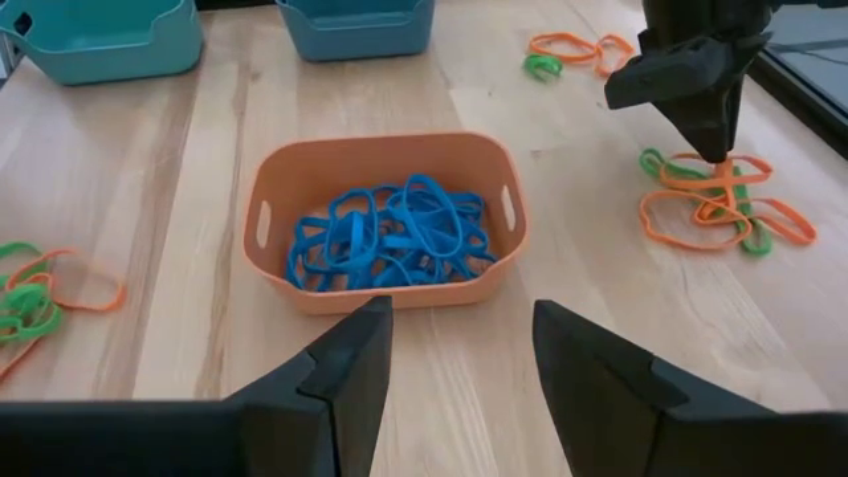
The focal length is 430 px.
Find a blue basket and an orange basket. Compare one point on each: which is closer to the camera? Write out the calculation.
Blue basket: at (392, 24), depth ≈ 40.7 cm
Orange basket: at (313, 170), depth ≈ 28.2 cm
Depths: 28.2 < 40.7
Answer: orange basket
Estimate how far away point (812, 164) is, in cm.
34.6
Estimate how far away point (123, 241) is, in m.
0.296
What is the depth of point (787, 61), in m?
0.407
